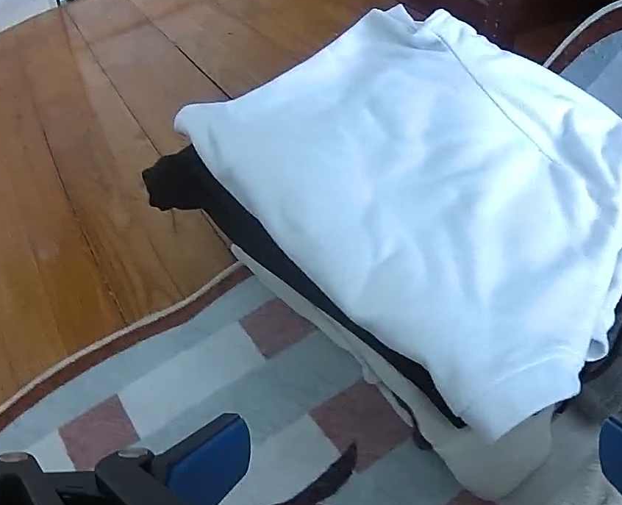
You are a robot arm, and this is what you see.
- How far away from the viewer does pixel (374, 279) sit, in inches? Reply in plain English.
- The camera is separated from pixel (374, 279) by 12.6 inches.
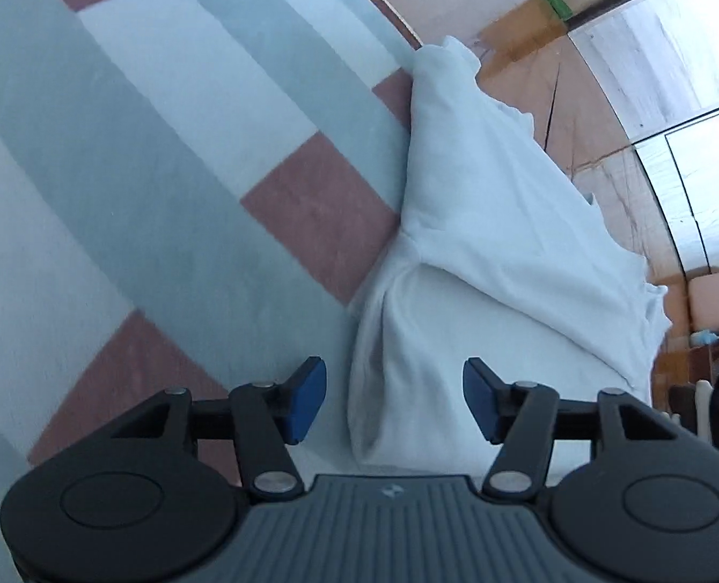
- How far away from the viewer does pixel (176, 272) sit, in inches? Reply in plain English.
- The camera is separated from pixel (176, 272) by 5.6 inches.
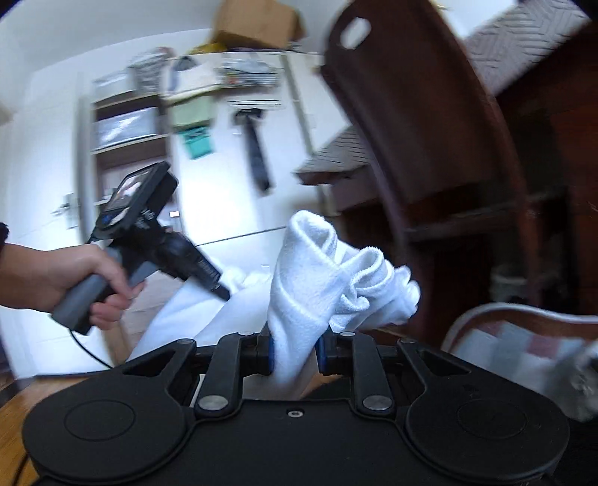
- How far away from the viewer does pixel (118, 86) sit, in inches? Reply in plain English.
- The camera is separated from pixel (118, 86) by 46.5 inches.
